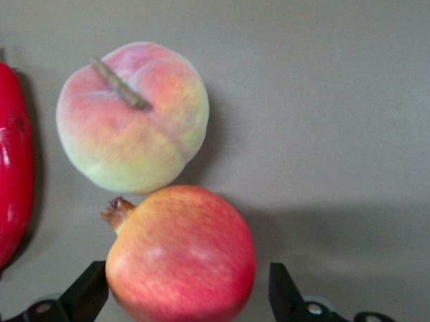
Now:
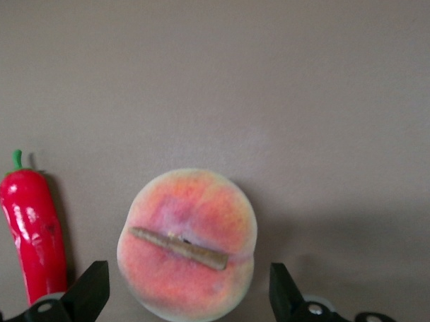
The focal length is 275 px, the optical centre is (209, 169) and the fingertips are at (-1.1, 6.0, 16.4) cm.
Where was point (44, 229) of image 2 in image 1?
[12, 122]
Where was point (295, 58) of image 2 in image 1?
out of view
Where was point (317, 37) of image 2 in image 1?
out of view
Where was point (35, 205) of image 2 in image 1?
[2, 97]
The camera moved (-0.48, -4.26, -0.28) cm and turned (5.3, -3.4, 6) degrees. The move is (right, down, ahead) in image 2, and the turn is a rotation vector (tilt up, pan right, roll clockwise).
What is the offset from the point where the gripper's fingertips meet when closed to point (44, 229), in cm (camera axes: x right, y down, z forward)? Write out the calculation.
In image 1: (12, 122)
Lens distortion: small
With the camera's turn undone = (12, 122) rotated by (-5.3, 3.4, -6) degrees = (35, 168)
Parallax in y = 168 − 229 = -61 px
Pixels from centre = 168 − 169 = -1 px
Depth = (focal length × move down − pixels from centre × move ahead) / parallax = (275 × (-4.26) − (-1) × (-0.28)) / (-61) = (-1171.5 − 0.28) / (-61) = -1171.78 / (-61) = 19.2 cm
Right of the camera ≈ -11.7 cm
Down from the camera ≈ 4.2 cm
From the fingertips = (right, down, depth) − fingertips = (-11.7, 4.2, 19.2) − (-1.1, 6.0, 16.4) = (-10.6, -1.8, 2.8) cm
Is that point where the fingertips would close? no
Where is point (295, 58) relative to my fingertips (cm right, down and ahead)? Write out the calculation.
In image 1: out of view, so can't triangulate
Depth ≈ 19.1 cm
Right of the camera = (x − centre x) × depth / focal length = (295 − 209) × 19.1 / 275 = 6.0 cm
Down from the camera = (y − centre y) × depth / focal length = (58 − 169) × 19.1 / 275 = -7.7 cm
From the fingertips = (right, down, depth) − fingertips = (6.0, -7.7, 19.1) − (-1.1, 6.0, 16.4) = (7.1, -13.7, 2.7) cm
Is that point where the fingertips would close? no
